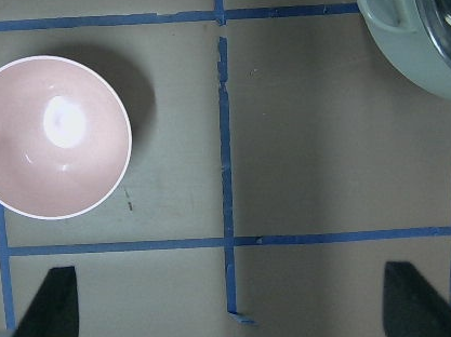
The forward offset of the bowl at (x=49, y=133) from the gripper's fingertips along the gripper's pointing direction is 35 cm.
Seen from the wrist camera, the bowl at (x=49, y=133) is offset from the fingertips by 15 cm to the left.
